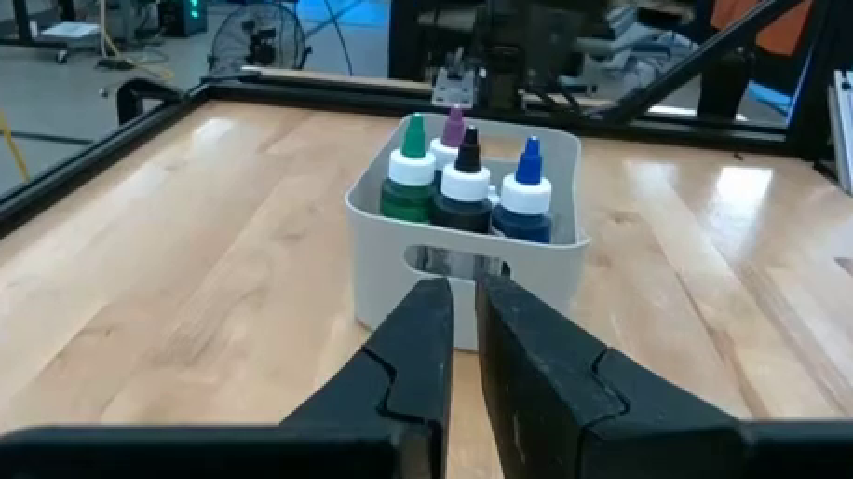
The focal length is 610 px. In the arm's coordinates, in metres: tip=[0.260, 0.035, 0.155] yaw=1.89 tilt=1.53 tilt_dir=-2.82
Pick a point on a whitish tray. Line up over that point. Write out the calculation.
Whitish tray: at (410, 256)
Going straight down, the gripper lands: below the image
Offset right in the image ≈ 0.000 m
Offset up in the image ≈ 0.203 m
Image right, in the arm's axes = (cos(yaw), sin(yaw)) = (cos(1.89), sin(1.89)) = (-0.314, 0.949)
Image up, in the arm's axes = (-sin(yaw), cos(yaw)) = (-0.949, -0.314)
Move = offset right × image right + offset up × image up = 0.000 × (-0.314, 0.949) + 0.203 × (-0.949, -0.314) = (-0.193, -0.064) m
New position = tip + move = (0.260, 0.035) + (-0.193, -0.064) = (0.067, -0.029) m
Distance to move = √((-0.193)² + (-0.064)²) = 0.203 m
Lined up to begin with (within 0.02 m)? 0.203 ≥ 0.02, so no
